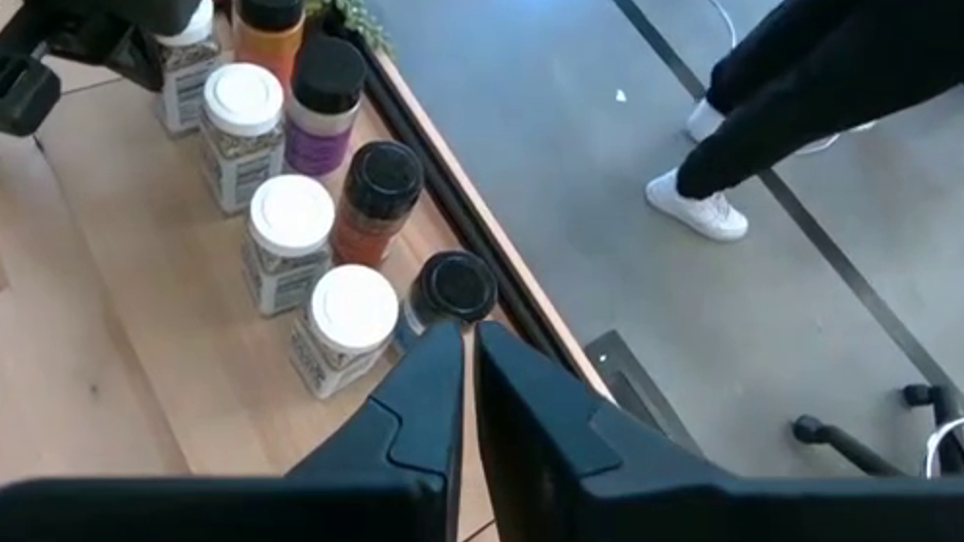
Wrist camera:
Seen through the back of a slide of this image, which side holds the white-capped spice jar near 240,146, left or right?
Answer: Right
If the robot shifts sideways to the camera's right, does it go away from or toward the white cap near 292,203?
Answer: Away from
